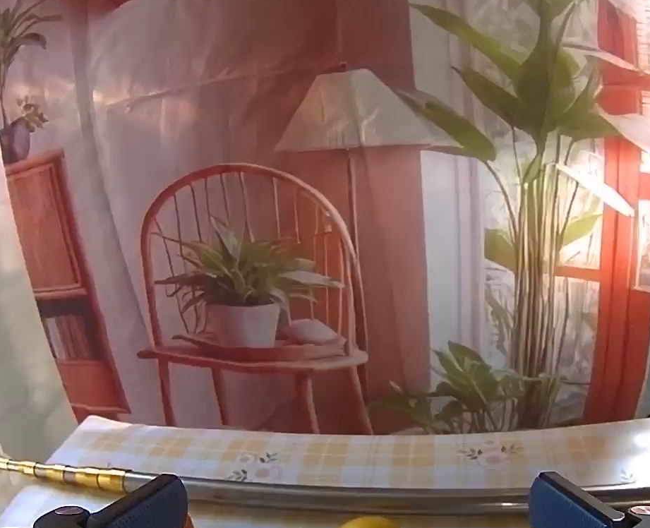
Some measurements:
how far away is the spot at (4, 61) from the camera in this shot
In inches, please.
35.0 in
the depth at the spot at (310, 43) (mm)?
753 mm
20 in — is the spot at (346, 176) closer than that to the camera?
Nope
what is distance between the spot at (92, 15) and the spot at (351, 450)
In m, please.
0.848 m
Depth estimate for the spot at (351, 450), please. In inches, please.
23.5 in
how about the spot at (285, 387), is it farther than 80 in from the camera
Nope
